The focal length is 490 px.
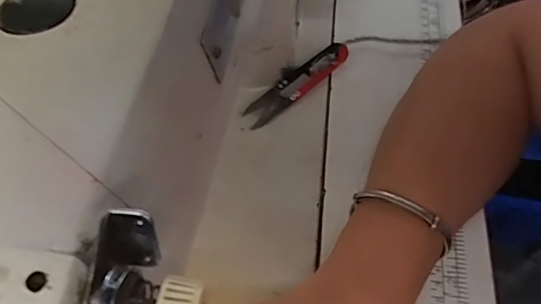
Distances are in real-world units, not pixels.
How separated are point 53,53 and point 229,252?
21.8 centimetres

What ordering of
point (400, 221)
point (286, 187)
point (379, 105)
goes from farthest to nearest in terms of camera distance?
point (379, 105) → point (286, 187) → point (400, 221)

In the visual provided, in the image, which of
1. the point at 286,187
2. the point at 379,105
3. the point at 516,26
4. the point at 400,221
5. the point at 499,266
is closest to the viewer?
the point at 400,221

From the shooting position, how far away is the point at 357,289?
0.870 feet

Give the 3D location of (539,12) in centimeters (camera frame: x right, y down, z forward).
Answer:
(17.4, -9.1, 31.4)

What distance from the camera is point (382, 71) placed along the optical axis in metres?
0.41

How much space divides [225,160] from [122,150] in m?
0.23

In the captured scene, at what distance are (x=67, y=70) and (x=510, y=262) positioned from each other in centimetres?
112.0

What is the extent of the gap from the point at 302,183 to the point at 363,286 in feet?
0.34

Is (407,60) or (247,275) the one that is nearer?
(247,275)

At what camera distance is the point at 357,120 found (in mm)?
382

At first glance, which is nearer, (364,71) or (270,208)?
(270,208)

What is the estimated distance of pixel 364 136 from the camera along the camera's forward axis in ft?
1.24

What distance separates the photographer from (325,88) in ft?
1.30

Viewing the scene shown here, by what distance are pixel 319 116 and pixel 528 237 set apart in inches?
25.47

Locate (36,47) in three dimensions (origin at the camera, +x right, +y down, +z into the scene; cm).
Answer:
(-6.2, -2.8, 12.9)

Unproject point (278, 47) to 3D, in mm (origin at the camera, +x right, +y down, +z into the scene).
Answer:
(6, -80, 371)

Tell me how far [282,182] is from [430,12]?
216mm

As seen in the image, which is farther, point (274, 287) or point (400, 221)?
point (274, 287)

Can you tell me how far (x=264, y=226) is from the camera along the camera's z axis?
335 millimetres

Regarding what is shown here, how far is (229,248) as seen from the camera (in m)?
0.32

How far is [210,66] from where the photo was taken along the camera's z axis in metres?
0.17

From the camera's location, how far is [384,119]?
387mm
